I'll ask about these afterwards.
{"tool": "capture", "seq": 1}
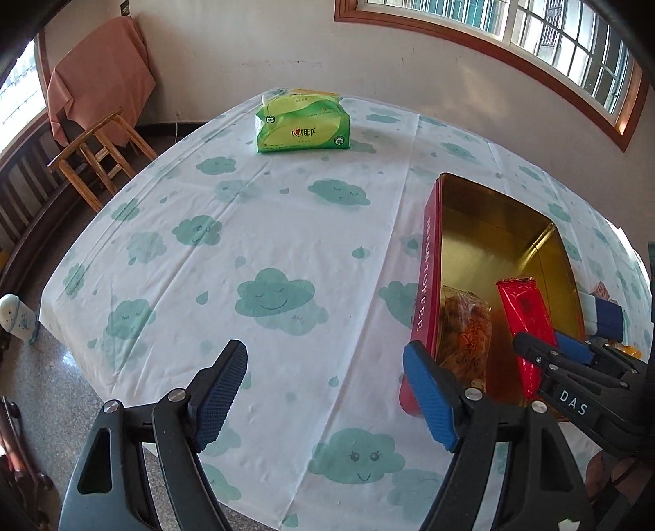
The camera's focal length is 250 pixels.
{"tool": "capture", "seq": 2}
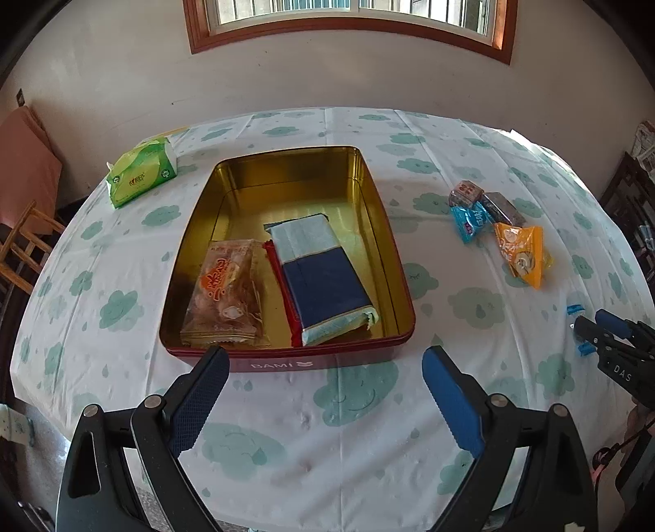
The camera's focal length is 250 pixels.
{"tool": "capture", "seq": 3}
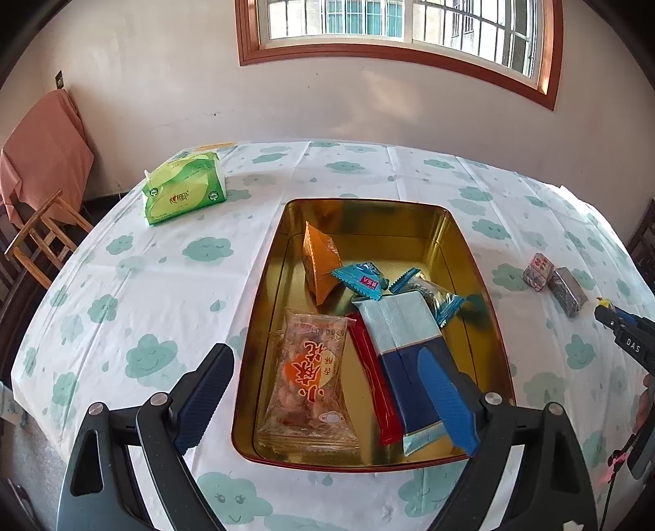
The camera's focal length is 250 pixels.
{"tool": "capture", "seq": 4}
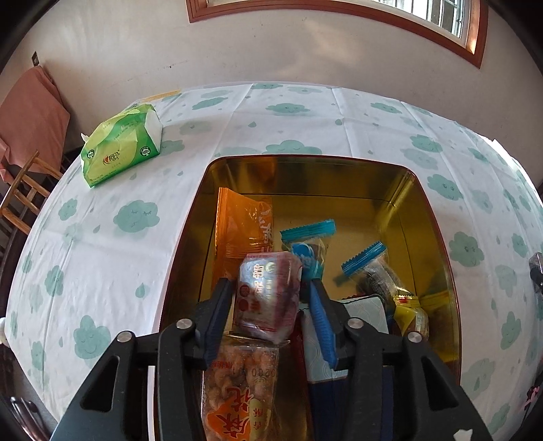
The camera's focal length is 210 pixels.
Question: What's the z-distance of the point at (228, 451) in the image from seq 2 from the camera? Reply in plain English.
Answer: About 14.4 cm.

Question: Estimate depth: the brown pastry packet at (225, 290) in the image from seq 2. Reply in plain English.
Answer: Its depth is about 16.8 cm.

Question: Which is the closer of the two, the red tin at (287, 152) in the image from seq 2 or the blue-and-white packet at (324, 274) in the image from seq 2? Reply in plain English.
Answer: The blue-and-white packet is nearer the lens.

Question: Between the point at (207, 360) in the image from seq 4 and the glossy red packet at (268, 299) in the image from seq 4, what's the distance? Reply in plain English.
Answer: Looks like 4.9 cm.

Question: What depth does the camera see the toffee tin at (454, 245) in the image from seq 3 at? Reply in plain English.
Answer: The depth is 22.7 cm.

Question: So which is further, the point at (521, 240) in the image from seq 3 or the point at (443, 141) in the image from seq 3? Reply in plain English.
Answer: I think the point at (443, 141) in the image from seq 3.

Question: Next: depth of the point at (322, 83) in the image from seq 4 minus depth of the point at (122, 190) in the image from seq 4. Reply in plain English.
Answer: 61.8 cm.

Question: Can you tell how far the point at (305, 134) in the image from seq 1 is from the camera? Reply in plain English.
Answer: 30.3 cm, roughly.

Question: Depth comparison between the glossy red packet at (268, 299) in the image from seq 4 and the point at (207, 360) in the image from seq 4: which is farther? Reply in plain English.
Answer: The glossy red packet at (268, 299) in the image from seq 4 is more distant.

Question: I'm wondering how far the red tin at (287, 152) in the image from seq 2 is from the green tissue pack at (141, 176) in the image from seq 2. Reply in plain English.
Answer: The distance is about 25.9 cm.

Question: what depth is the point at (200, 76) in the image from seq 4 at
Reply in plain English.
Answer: It's 87.9 cm away.

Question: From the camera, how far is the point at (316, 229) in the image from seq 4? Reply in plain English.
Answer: Roughly 15.2 cm.

